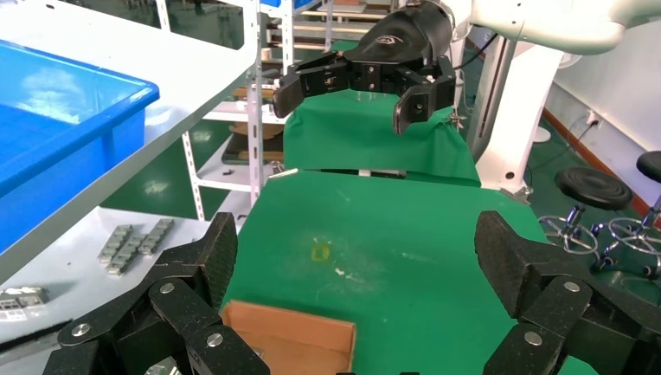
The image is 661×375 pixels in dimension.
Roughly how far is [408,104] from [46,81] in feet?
1.305

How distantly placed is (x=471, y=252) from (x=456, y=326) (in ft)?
0.618

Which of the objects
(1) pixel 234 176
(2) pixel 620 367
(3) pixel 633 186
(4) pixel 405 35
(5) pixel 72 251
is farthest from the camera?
(3) pixel 633 186

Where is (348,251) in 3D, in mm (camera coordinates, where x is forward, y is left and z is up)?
(689, -32, -118)

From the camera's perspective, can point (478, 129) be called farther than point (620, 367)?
Yes

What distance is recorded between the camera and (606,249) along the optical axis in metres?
2.014

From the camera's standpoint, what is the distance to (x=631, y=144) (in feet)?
8.997

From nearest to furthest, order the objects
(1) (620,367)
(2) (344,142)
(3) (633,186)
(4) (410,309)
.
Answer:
(1) (620,367) → (4) (410,309) → (2) (344,142) → (3) (633,186)

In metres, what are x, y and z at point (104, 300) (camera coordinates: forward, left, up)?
(0.716, 0.439, -0.218)

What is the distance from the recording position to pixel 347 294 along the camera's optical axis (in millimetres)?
600

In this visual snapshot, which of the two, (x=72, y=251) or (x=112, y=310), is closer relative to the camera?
(x=112, y=310)

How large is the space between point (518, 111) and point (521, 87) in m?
0.114

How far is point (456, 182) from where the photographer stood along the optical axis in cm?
137.3

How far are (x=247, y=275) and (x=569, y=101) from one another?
151.82 inches

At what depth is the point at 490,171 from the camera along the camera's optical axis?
2025mm

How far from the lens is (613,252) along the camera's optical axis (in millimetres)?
2090

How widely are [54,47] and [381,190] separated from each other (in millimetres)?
668

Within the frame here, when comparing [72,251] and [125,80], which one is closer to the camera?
[125,80]

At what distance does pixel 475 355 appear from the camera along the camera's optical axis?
0.526 metres

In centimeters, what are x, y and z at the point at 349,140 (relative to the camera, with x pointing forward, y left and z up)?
(148.6, -7.2, 18.2)

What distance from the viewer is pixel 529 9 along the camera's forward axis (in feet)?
1.769

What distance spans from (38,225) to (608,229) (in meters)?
2.713

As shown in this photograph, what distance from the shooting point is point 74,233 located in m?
0.878
